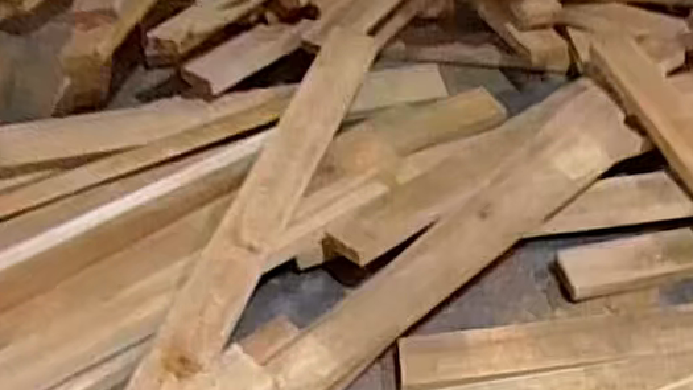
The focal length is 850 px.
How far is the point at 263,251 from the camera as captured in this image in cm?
75.8

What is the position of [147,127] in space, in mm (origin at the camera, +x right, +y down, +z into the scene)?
(-209, -70, 932)

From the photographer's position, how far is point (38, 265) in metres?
0.79

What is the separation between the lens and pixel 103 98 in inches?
40.61

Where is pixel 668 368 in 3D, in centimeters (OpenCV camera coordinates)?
(26.9, 14.4, 68.3)

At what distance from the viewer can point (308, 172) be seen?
0.82m

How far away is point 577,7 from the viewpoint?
1.07 m

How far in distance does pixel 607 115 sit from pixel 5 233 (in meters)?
0.62

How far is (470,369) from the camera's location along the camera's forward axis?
70.6cm

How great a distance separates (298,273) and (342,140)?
0.525ft

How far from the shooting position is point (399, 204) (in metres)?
0.80

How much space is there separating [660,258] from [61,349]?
1.816 feet

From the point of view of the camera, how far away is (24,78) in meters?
1.11

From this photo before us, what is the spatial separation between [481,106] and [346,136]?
0.531 ft

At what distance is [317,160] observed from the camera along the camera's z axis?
848mm

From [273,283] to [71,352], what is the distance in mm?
184

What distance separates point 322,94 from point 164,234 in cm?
21.2

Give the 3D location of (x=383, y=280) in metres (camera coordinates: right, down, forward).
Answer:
(0.033, 0.075, 0.733)
